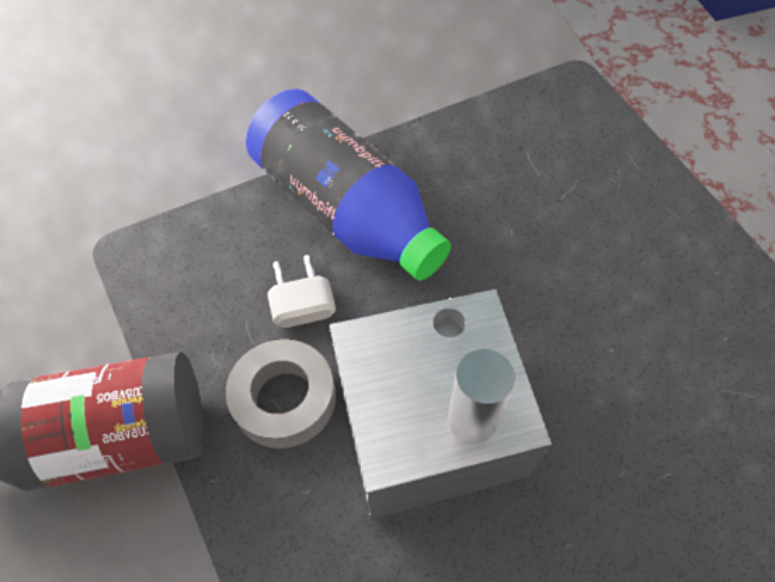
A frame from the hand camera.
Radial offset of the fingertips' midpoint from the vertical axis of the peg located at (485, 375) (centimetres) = 9.9
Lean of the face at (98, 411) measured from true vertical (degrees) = 76
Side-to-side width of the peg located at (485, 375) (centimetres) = 2.4
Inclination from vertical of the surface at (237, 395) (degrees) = 90
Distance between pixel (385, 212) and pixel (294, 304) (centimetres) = 7.7
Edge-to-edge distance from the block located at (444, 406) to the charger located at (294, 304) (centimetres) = 3.5
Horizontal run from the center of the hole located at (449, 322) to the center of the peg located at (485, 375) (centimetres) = 5.4
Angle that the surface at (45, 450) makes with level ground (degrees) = 42
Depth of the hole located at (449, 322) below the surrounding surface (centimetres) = 1.4
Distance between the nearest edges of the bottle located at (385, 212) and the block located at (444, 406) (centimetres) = 3.7
